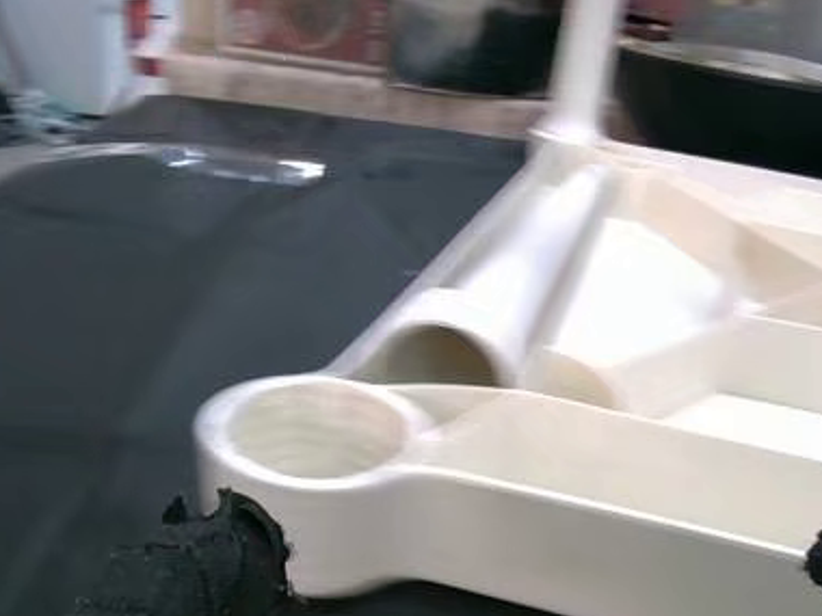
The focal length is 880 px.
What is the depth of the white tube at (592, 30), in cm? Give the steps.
True span ≈ 3.1 cm
Edges: (563, 24), (616, 35)
Span in the image = √((616 - 563)² + (35 - 24)²) = 54 px
Depth = focal length × true span / span in the image = 880 × 3.1 / 54 = 50.5 cm
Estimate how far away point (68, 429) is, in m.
0.270
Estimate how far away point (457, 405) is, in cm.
24.9
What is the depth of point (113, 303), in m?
0.353
